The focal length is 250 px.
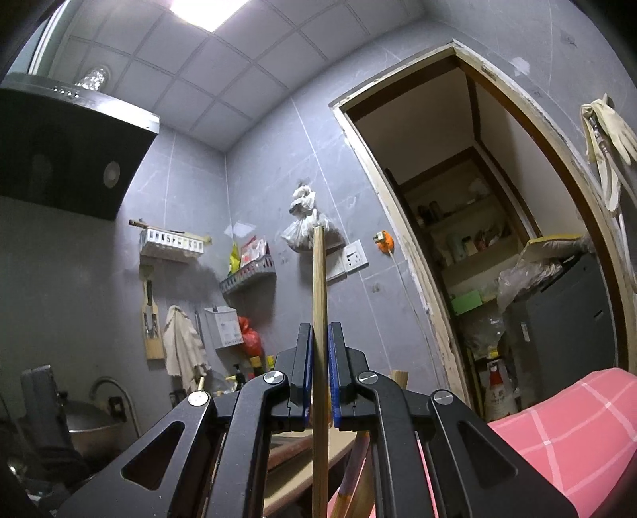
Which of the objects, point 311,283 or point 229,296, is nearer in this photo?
point 311,283

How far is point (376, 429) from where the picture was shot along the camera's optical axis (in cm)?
6.2

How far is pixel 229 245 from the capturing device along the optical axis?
3.886 ft

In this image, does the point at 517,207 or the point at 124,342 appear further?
the point at 517,207

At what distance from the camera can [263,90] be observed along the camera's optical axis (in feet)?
3.64

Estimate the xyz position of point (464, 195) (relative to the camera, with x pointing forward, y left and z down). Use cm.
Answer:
(174.0, -126.1, -60.0)

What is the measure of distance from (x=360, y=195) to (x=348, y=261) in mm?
242

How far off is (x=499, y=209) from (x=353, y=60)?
155.8 centimetres

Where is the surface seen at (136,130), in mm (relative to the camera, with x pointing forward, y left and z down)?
(430, 465, -352)

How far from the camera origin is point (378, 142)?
1.61 metres

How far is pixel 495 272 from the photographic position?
61.47 inches

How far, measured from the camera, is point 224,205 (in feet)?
4.16

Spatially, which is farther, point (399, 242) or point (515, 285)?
point (515, 285)

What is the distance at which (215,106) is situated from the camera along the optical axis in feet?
3.65

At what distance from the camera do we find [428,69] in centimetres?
78.5

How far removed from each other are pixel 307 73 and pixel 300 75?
0.04 meters

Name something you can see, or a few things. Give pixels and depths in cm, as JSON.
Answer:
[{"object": "darker chopstick", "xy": [319, 339], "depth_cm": 11.2}]

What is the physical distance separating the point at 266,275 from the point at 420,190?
1.66 meters
